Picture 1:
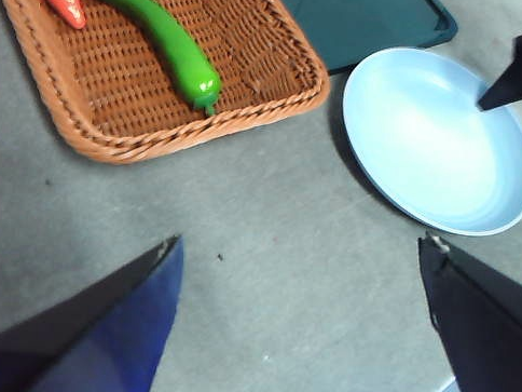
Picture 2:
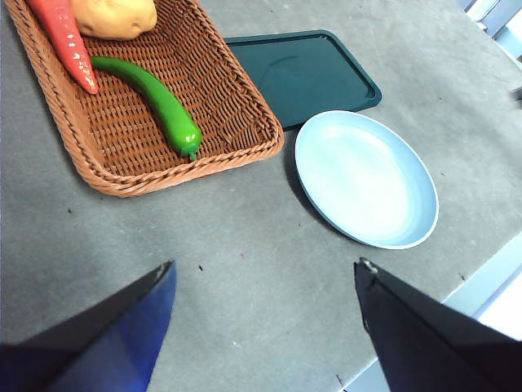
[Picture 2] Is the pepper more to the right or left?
Left
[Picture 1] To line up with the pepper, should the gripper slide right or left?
Left
